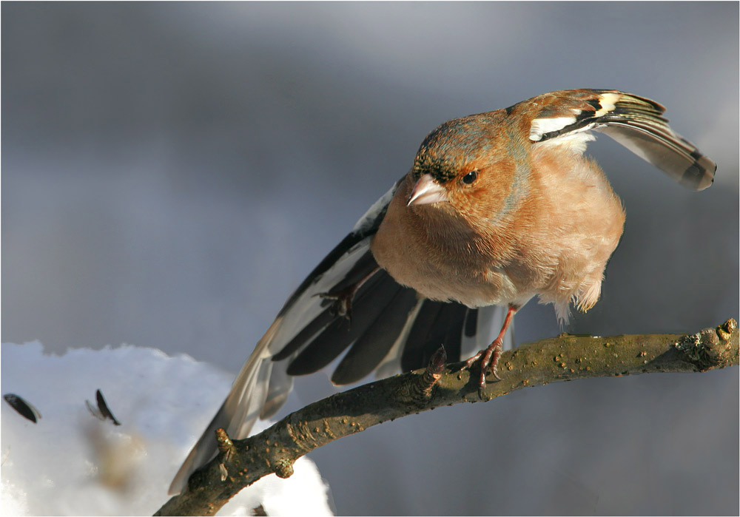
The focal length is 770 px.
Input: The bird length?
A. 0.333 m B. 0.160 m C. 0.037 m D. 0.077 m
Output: B
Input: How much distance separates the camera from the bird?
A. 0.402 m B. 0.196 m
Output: B
